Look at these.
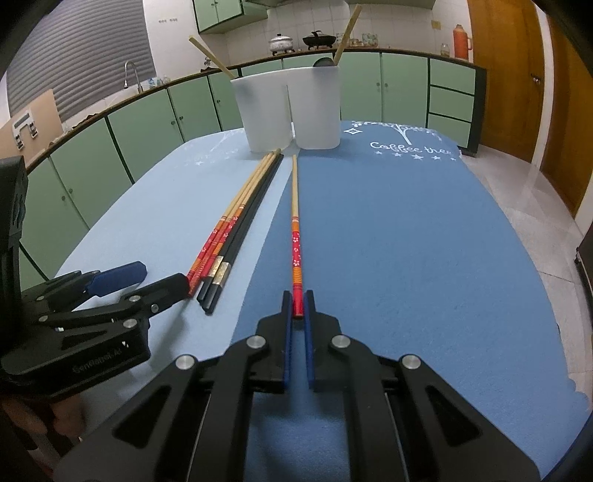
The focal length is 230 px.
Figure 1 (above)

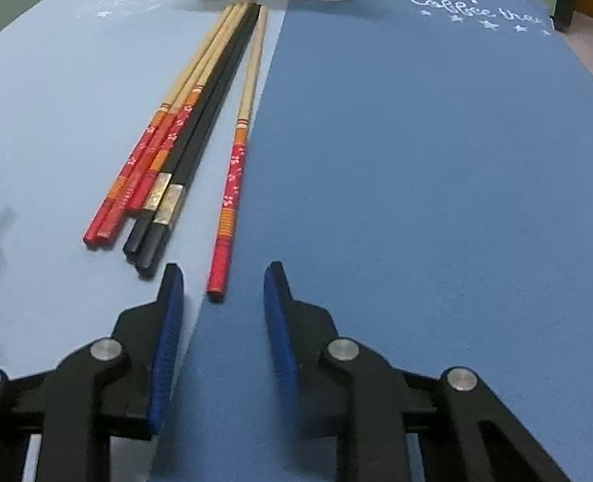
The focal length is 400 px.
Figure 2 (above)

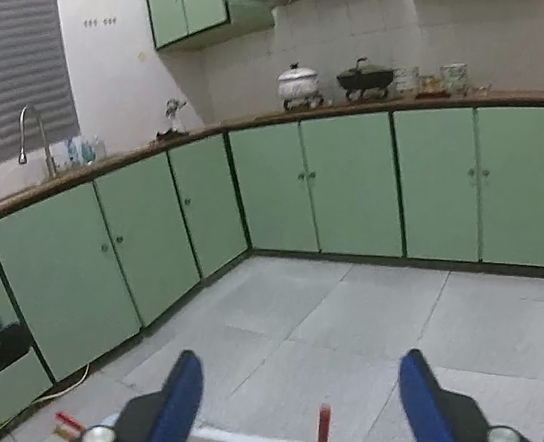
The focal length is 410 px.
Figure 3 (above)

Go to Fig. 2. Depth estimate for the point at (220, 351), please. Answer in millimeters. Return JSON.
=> {"value_mm": 120}
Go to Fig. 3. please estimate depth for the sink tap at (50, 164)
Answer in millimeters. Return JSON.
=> {"value_mm": 1793}
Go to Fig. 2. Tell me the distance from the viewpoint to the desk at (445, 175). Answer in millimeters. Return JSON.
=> {"value_mm": 164}
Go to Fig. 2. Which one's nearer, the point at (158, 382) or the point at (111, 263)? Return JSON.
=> {"value": "point at (158, 382)"}
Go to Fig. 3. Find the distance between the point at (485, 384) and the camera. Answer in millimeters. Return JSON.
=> {"value_mm": 1048}
